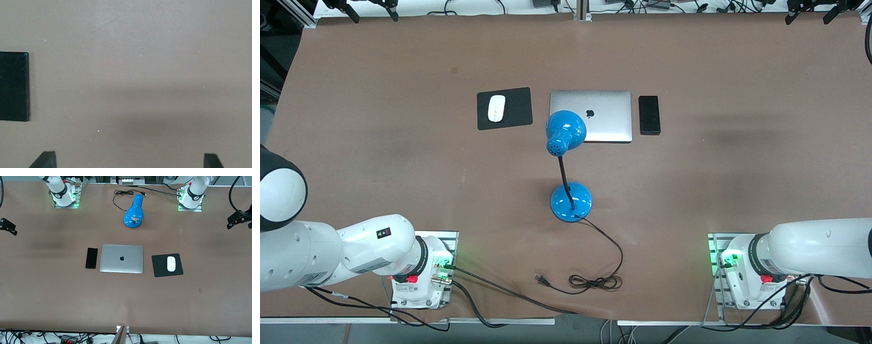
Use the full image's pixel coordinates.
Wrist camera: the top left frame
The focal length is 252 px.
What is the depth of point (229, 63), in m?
0.554
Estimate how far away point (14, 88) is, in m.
0.557
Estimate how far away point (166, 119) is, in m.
0.568
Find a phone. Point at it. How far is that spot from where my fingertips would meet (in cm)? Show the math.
Where the fingertips would meet: at (132, 159), depth ≈ 16.4 cm
Phone: at (12, 86), depth ≈ 55.7 cm
Forward = object depth - fingertip depth = 55.7 - 16.4 = 39.3 cm
Right of the fingertips ≈ -29.6 cm
Down from the fingertips ≈ -1.8 cm
Distance = √(forward² + right² + down²) = √(39.3² + (-29.6)² + (-1.8)²) = 49.2 cm
